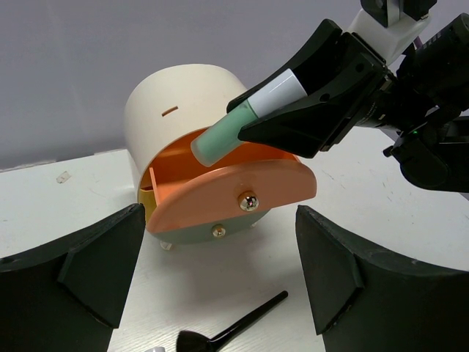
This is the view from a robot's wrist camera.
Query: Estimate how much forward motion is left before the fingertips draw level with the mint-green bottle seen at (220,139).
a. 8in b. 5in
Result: b
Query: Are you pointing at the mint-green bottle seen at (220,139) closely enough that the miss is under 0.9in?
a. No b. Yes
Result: a
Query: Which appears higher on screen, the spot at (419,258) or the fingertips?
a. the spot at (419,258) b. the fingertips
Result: b
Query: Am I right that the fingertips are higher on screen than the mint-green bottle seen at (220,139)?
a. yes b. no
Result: b
